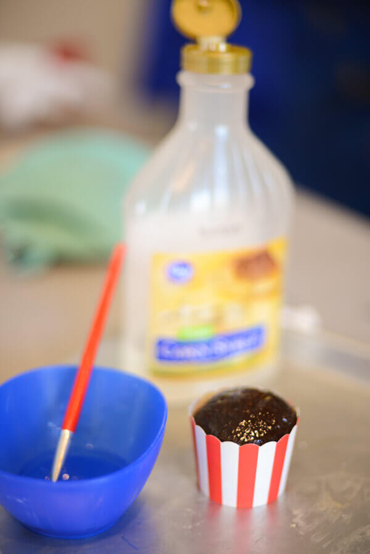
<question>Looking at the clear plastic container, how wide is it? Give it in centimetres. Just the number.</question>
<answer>9.4</answer>
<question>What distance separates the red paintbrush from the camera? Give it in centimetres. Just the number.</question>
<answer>53.0</answer>
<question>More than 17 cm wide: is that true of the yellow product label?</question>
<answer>No</answer>
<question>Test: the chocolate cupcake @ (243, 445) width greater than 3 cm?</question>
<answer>Yes</answer>
